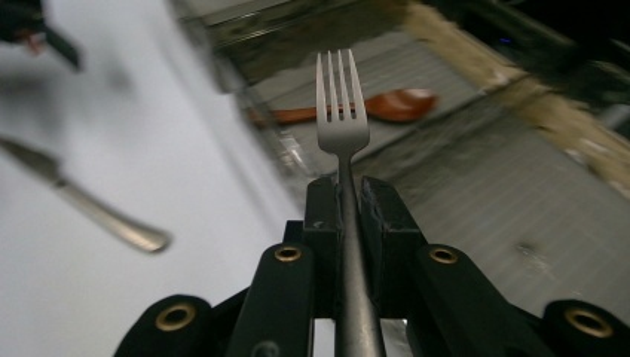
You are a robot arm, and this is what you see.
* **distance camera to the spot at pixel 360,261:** 8.0 cm.
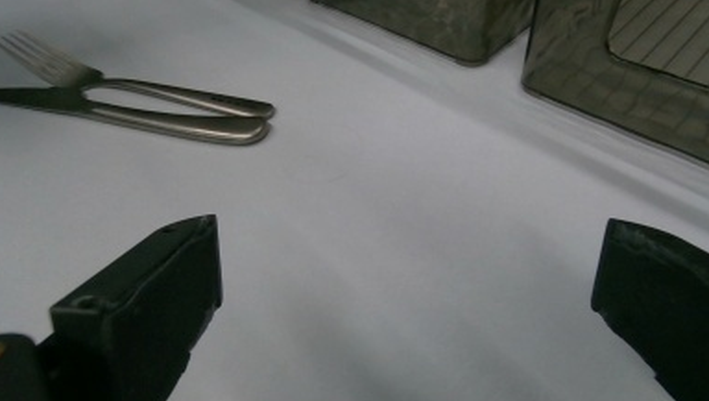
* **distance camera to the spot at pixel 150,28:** 29.8 cm.
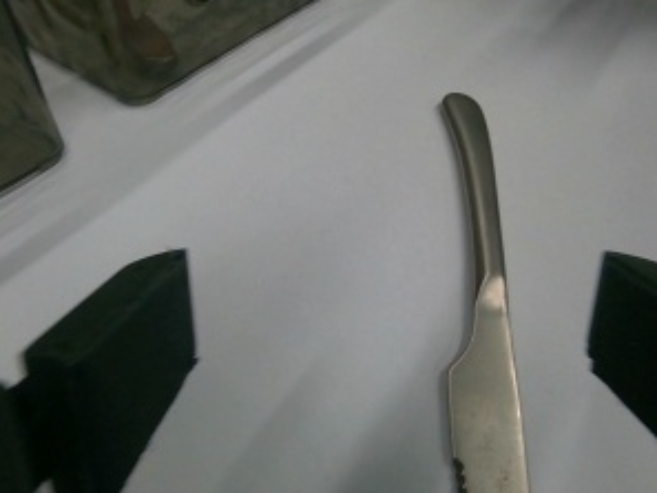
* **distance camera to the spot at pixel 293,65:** 23.6 cm.
